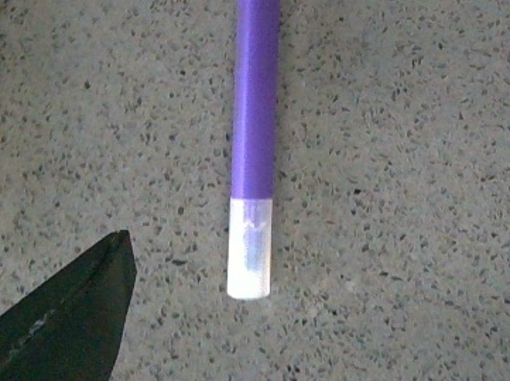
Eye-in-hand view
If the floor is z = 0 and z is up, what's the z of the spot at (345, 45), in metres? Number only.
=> 0.000
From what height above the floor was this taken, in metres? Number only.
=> 0.211
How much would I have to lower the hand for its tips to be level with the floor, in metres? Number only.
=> 0.108
